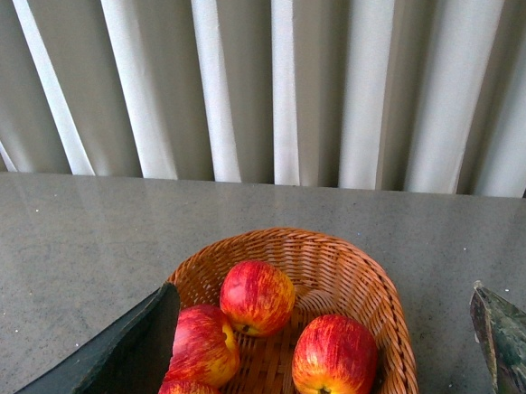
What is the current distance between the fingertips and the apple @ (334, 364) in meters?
0.193
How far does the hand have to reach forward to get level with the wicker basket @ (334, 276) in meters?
0.254
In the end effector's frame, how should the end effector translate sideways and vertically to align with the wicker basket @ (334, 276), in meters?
right by 0.045, down by 0.197
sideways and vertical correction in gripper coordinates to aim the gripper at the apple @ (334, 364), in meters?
right by 0.026, down by 0.161
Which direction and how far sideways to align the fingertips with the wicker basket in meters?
right by 0.045
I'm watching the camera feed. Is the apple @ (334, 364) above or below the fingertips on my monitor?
below
